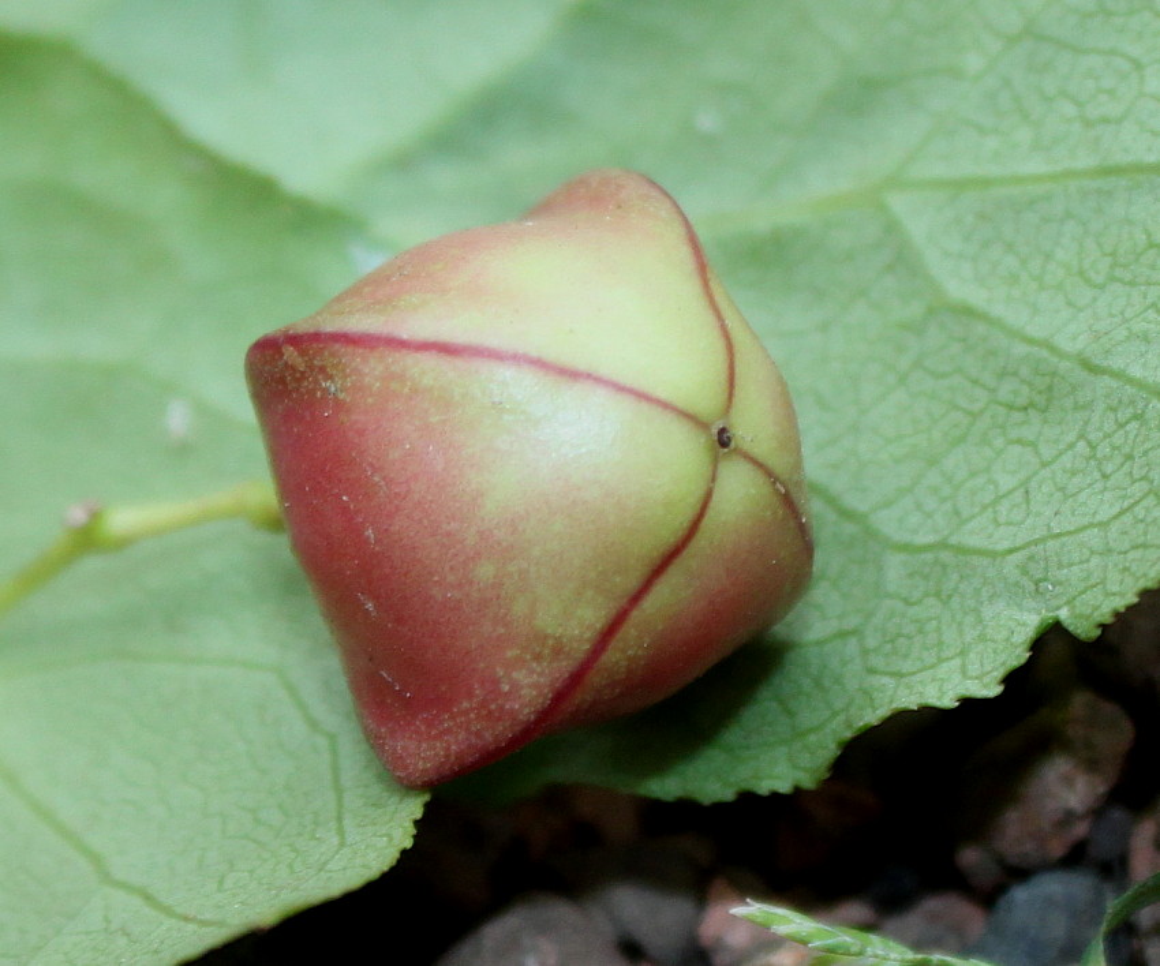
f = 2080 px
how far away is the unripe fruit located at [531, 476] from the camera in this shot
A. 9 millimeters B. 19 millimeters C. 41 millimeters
C.
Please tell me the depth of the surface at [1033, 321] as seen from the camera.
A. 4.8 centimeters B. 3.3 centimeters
A.
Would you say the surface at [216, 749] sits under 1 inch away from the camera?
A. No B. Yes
A.
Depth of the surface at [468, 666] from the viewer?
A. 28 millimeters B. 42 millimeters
B.
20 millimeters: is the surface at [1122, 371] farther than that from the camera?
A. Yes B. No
A.
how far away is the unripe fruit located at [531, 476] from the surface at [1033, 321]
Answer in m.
0.014 meters
